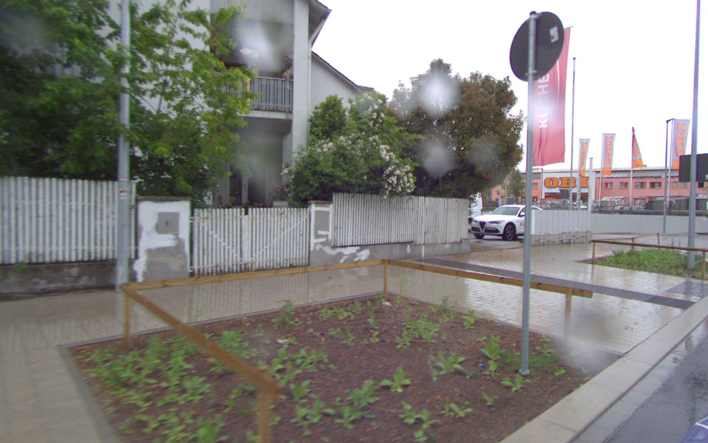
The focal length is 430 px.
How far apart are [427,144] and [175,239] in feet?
25.9

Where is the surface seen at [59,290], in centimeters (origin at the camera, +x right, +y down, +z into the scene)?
(-432, 97, 643)

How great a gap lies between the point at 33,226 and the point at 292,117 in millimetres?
7449

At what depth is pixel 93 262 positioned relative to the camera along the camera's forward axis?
6.65m

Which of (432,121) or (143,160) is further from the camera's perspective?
(432,121)

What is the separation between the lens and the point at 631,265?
37.0ft

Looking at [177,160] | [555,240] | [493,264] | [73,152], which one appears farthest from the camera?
[555,240]

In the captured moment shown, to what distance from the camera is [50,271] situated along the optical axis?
639 centimetres

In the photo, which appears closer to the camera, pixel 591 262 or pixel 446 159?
pixel 591 262

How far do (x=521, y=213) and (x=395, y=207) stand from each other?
1106 centimetres

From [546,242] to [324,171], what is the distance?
11384 millimetres

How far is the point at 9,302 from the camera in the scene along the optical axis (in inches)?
236

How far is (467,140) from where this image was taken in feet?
38.9

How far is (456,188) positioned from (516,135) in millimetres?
2312

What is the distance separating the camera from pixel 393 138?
1220cm

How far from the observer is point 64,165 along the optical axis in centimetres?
667

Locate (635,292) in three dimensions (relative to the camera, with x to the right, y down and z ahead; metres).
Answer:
(5.11, 1.24, 7.71)

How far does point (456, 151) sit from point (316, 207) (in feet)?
15.8

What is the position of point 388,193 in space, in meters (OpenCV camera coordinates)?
(0.83, -0.65, 10.23)

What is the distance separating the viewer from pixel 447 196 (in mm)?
12487

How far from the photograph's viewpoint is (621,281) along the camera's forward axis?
8849 mm

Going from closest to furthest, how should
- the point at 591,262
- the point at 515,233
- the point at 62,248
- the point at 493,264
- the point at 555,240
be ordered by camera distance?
the point at 62,248, the point at 493,264, the point at 591,262, the point at 555,240, the point at 515,233

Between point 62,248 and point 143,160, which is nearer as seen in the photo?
point 62,248
